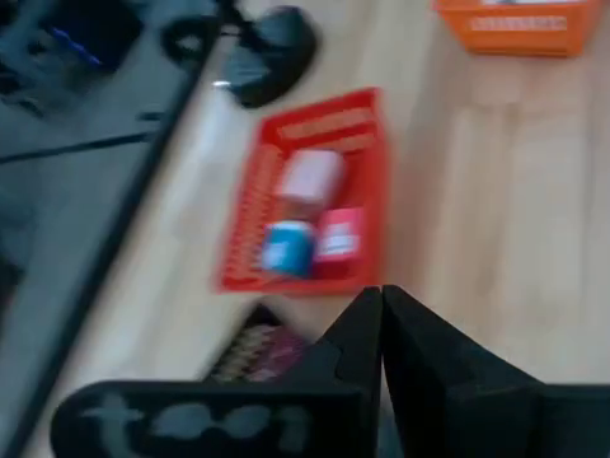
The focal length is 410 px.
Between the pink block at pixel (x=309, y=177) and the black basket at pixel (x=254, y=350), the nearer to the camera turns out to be the black basket.
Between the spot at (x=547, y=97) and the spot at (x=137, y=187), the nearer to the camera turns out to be the spot at (x=547, y=97).
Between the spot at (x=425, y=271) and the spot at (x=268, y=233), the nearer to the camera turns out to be the spot at (x=425, y=271).
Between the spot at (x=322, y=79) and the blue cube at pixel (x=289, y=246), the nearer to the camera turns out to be the blue cube at pixel (x=289, y=246).
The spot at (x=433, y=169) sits thirty-one centimetres from the camera.
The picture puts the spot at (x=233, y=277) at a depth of thirty centimetres.
